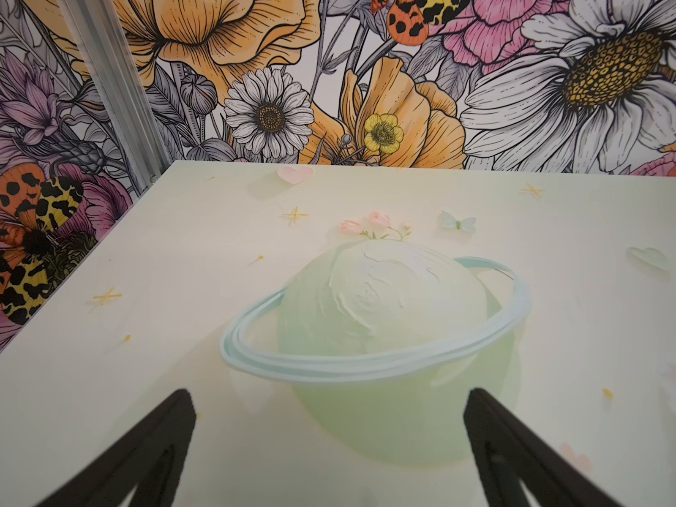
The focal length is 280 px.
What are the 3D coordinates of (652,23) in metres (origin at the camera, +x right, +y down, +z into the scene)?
(0.358, -0.246, 0.323)

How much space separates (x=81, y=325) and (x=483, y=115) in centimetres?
49.8

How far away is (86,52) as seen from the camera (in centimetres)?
30.6

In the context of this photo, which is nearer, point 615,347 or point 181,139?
point 615,347

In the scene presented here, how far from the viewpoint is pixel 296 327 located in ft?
0.749

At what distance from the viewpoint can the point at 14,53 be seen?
0.280m

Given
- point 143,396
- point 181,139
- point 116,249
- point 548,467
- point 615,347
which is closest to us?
point 548,467

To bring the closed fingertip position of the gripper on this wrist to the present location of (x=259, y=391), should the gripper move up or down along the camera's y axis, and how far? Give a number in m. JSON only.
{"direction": "down", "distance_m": 0.039}

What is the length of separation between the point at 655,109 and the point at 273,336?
0.552 meters

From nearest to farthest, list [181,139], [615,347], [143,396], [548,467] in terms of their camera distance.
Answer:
[548,467]
[143,396]
[615,347]
[181,139]

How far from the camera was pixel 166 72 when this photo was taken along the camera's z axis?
36.8 cm

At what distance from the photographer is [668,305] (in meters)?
0.253

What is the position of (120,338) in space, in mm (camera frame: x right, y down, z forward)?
(-169, 61, 219)

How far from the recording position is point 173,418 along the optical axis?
3.23 inches

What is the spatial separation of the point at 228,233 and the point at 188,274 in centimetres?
6.1

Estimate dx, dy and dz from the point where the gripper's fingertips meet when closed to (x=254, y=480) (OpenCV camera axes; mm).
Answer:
(-45, 71, 65)

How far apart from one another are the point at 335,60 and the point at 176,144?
26.3 cm

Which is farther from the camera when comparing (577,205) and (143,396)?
(577,205)

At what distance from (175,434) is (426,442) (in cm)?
15.1

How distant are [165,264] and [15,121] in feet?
0.724

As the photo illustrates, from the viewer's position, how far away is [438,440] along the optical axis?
18.0 cm

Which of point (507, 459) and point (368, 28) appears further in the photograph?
point (368, 28)

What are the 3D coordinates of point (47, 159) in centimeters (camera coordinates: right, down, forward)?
(-33.3, -10.2, 31.7)

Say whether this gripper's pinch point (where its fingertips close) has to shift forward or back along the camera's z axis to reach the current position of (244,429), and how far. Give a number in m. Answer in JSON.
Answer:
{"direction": "forward", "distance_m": 0.081}

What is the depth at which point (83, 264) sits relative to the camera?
0.876ft

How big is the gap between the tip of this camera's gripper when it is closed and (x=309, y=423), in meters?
0.101

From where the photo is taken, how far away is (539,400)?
0.199 metres
